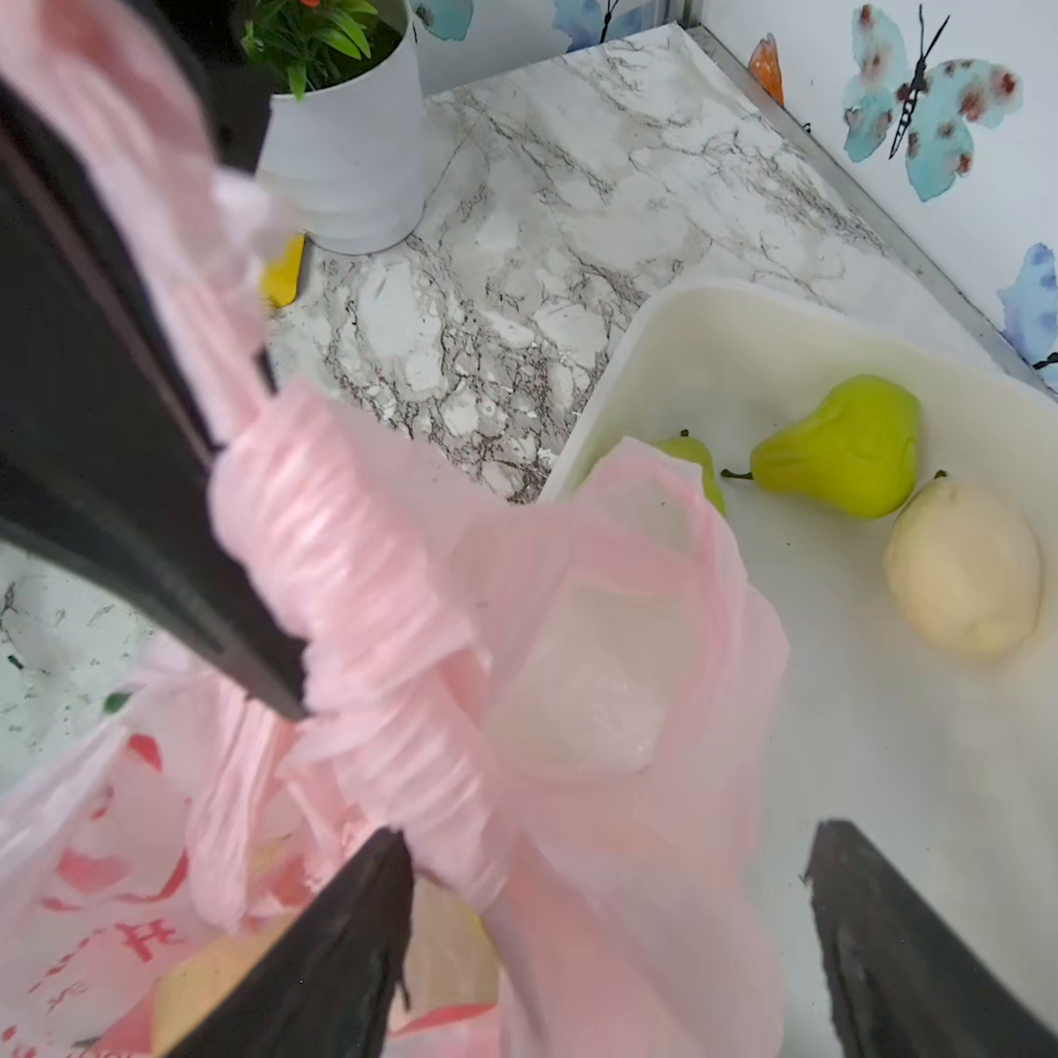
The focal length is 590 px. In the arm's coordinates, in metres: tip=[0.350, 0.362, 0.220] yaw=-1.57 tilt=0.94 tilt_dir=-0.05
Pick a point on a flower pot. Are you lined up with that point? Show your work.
Flower pot: pixel (343, 141)
Where the gripper would land, going straight down: (571, 853)
Offset right in the picture ≈ -0.142 m
Offset up in the picture ≈ 0.338 m
Picture right, in the arm's axes = (cos(yaw), sin(yaw)) = (cos(-1.57), sin(-1.57)) = (0.001, -1.000)
Picture up, in the arm's axes = (-sin(yaw), cos(yaw)) = (1.000, 0.001)
Move = offset right × picture right + offset up × picture up = -0.142 × (0.001, -1.000) + 0.338 × (1.000, 0.001) = (0.338, 0.142) m
New position = tip + move = (0.350, 0.362) + (0.338, 0.142) = (0.688, 0.504) m
Length of the move = √(0.338² + 0.142²) = 0.367 m
Lined up (within 0.02 m)? 0.367 ≥ 0.02, so no
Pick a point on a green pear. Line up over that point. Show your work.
Green pear: pixel (843, 457)
Where the gripper would land, going straight down: (571, 853)
Offset right in the picture ≈ 0.137 m
Offset up in the picture ≈ 0.174 m
Picture right, in the arm's axes = (cos(yaw), sin(yaw)) = (cos(-1.57), sin(-1.57)) = (0.001, -1.000)
Picture up, in the arm's axes = (-sin(yaw), cos(yaw)) = (1.000, 0.001)
Move = offset right × picture right + offset up × picture up = 0.137 × (0.001, -1.000) + 0.174 × (1.000, 0.001) = (0.174, -0.137) m
New position = tip + move = (0.350, 0.362) + (0.174, -0.137) = (0.524, 0.225) m
Length of the move = √(0.174² + (-0.137)²) = 0.221 m
Lined up before moving (within 0.02 m)? 0.221 ≥ 0.02, so no
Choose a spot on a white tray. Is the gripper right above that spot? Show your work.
White tray: pixel (942, 751)
Where the gripper would land, going straight down: (571, 853)
Offset right in the picture ≈ 0.189 m
Offset up in the picture ≈ 0.044 m
Picture right, in the arm's axes = (cos(yaw), sin(yaw)) = (cos(-1.57), sin(-1.57)) = (0.001, -1.000)
Picture up, in the arm's axes = (-sin(yaw), cos(yaw)) = (1.000, 0.001)
Move = offset right × picture right + offset up × picture up = 0.189 × (0.001, -1.000) + 0.044 × (1.000, 0.001) = (0.044, -0.189) m
New position = tip + move = (0.350, 0.362) + (0.044, -0.189) = (0.394, 0.173) m
Length of the move = √(0.044² + (-0.189)²) = 0.194 m
Lined up (within 0.02 m)? 0.194 ≥ 0.02, so no
